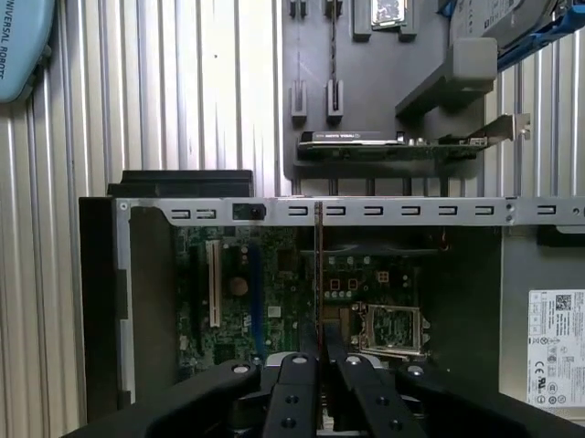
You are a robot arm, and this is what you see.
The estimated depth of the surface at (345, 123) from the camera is 36.8 cm.
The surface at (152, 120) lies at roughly 37.3 cm from the camera.
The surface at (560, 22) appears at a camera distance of 22.3 cm.
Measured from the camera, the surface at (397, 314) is 37.5 cm away.
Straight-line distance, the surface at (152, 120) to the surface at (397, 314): 32.5 cm.
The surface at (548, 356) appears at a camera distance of 23.3 cm.
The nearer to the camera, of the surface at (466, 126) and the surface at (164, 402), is the surface at (164, 402).
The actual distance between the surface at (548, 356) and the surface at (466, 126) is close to 23.3 cm.
